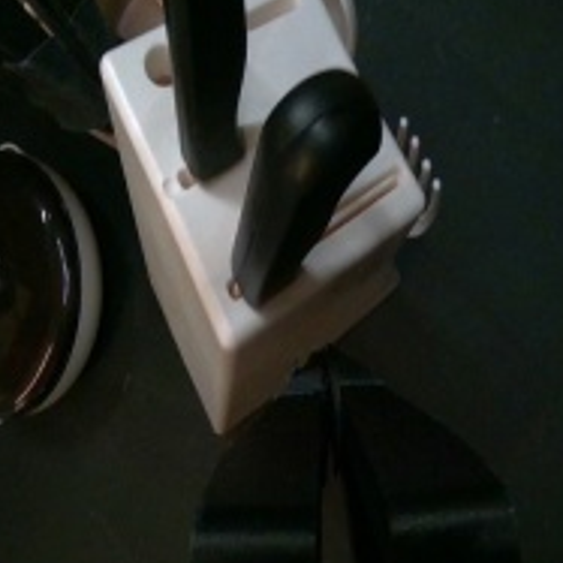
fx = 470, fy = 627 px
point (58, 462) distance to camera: 28.3cm
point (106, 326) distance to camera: 27.6cm
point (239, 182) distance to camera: 11.9cm
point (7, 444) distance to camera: 29.8cm
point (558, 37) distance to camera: 20.3cm
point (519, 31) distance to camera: 20.9cm
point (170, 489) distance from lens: 25.6cm
